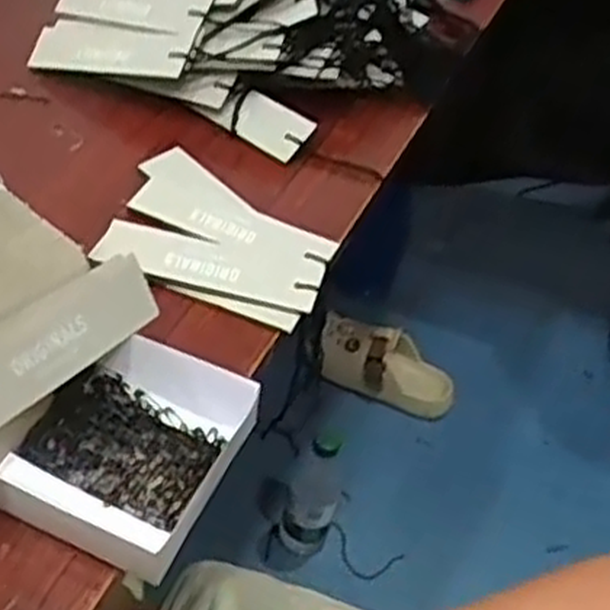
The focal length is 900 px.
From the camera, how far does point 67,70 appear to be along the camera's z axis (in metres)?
0.640

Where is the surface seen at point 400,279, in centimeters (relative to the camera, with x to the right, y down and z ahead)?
(16.4, -4.1, 167.5)

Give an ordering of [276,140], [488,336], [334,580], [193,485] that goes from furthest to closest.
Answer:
1. [488,336]
2. [334,580]
3. [276,140]
4. [193,485]

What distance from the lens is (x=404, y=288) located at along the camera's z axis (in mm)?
1686

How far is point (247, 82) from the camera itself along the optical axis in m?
0.628

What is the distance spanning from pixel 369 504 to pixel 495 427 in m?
0.252

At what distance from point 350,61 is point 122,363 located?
31.0cm

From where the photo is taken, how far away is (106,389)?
44.3 centimetres

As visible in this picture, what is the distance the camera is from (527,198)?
1709 millimetres

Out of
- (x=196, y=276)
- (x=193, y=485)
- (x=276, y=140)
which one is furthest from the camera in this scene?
(x=276, y=140)

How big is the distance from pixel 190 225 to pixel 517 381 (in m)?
1.013

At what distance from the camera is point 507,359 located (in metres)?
1.486

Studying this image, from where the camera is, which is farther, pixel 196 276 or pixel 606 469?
pixel 606 469

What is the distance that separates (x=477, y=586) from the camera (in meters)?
1.249

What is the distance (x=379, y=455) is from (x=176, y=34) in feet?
2.744

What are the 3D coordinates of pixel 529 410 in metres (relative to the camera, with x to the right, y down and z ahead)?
(0.334, 0.164, 1.421)

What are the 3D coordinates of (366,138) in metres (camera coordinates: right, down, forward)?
(0.038, -0.110, 0.634)

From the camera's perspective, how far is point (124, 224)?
1.735 feet

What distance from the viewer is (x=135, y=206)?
547mm

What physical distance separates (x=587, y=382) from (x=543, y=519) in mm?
253

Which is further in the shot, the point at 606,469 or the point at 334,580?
the point at 606,469

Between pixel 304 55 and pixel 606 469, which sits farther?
pixel 606 469

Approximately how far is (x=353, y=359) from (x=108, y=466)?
1.014m
